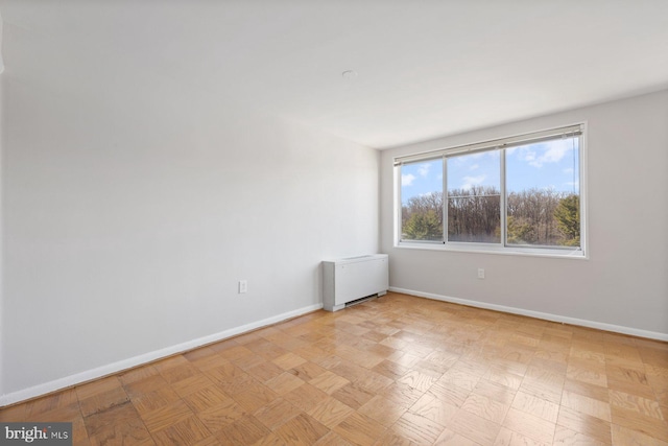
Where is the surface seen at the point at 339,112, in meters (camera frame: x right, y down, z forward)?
(0.06, -1.17, 3.07)

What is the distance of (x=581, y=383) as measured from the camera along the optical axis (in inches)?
75.6

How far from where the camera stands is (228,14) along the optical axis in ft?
5.43

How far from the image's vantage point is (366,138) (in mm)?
3998

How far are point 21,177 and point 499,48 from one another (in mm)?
3155

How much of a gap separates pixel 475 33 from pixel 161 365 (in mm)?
3173

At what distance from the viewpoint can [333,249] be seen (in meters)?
3.84

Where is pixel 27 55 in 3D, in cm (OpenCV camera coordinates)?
(-188, -102, 178)

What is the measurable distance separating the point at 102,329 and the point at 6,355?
45 centimetres

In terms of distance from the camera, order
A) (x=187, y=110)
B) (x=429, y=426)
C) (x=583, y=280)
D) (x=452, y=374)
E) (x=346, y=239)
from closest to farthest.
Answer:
(x=429, y=426), (x=452, y=374), (x=187, y=110), (x=583, y=280), (x=346, y=239)

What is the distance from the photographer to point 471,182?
385 cm

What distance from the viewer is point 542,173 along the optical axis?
10.8 feet

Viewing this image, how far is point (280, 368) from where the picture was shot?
2.16m

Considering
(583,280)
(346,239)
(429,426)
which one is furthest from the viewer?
(346,239)

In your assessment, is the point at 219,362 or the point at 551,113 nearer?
the point at 219,362

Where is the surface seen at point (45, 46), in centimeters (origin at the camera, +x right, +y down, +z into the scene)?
(-182, -111, 183)

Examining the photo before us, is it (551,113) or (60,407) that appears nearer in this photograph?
(60,407)

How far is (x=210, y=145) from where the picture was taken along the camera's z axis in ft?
8.56

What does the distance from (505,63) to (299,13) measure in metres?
1.55

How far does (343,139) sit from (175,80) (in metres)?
2.16

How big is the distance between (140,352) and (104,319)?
0.37 meters

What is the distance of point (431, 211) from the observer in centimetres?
423

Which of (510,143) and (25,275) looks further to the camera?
(510,143)
